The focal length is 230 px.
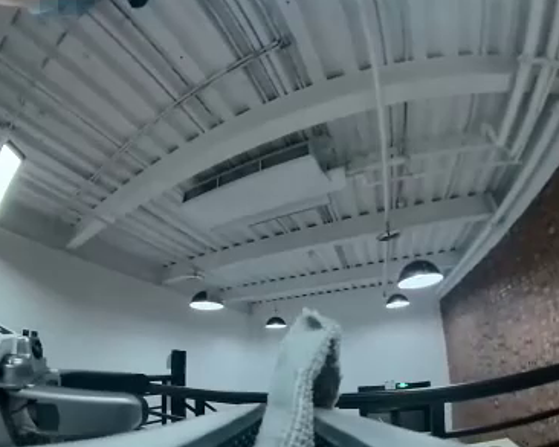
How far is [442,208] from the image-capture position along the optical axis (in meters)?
2.773

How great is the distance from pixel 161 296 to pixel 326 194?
12.296 ft

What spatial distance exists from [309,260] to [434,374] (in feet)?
14.215

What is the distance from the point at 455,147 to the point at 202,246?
11.976ft

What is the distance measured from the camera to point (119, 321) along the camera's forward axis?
3190 millimetres

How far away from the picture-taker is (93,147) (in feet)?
6.434

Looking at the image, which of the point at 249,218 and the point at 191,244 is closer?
the point at 249,218

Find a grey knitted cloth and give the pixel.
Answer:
(294, 418)

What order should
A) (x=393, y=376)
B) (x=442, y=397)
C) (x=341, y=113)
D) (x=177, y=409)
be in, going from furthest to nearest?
(x=393, y=376)
(x=177, y=409)
(x=341, y=113)
(x=442, y=397)

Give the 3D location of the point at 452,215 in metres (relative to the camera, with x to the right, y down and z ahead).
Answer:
(2.239, -0.218, 2.670)

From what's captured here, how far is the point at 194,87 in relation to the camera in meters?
1.686

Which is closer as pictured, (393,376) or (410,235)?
(410,235)

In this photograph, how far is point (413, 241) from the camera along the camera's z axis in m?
3.843

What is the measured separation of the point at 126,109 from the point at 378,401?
8.767ft

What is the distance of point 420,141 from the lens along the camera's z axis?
80.82 inches

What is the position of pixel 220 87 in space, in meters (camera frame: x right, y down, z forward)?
(-0.434, -1.052, 1.724)

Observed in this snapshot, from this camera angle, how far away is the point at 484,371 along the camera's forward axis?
2.502 meters

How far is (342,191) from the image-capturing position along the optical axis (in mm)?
2786
